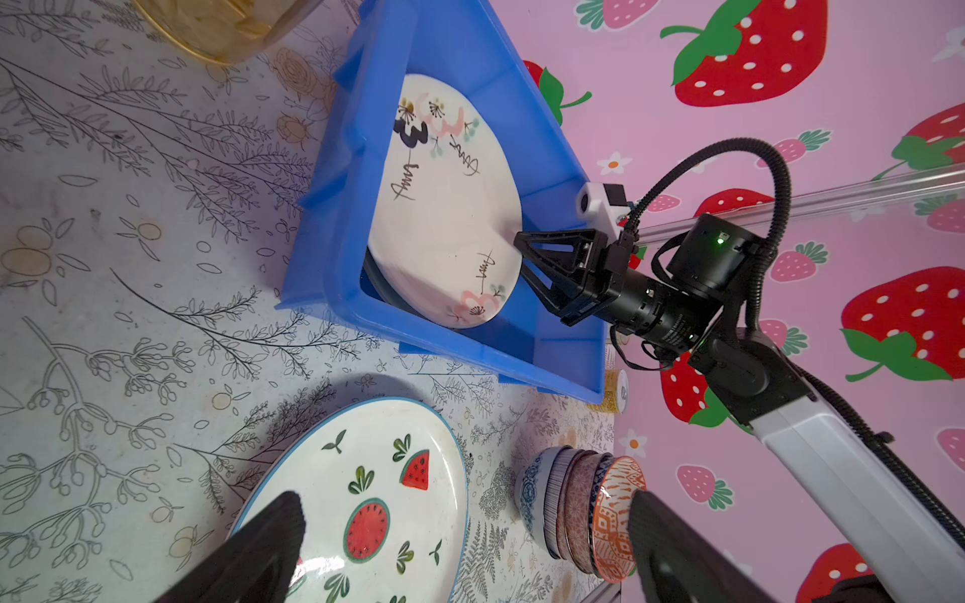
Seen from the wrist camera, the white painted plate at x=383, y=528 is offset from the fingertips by 6.5 cm left.
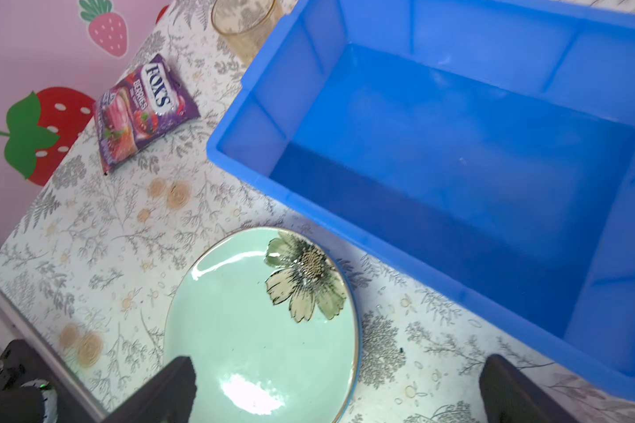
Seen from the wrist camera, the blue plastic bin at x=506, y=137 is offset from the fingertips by 18.1 cm right.
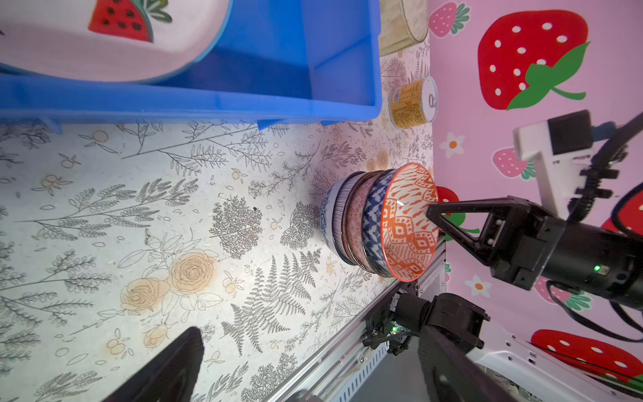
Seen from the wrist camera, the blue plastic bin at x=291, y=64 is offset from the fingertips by 2.2 cm left.
